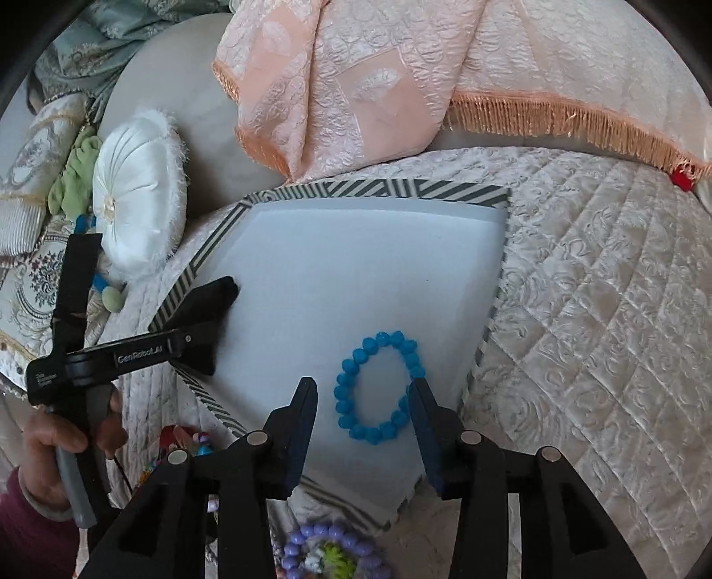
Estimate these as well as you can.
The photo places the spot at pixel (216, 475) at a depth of 0.063 metres.
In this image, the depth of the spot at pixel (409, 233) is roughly 0.224 metres.
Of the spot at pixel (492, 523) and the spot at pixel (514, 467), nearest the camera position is the spot at pixel (492, 523).
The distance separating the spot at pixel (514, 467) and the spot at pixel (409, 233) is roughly 0.198 metres.
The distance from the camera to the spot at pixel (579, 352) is 0.126 metres.
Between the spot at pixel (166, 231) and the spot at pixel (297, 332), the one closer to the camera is the spot at pixel (297, 332).
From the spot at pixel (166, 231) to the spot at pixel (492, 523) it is 0.558 metres.
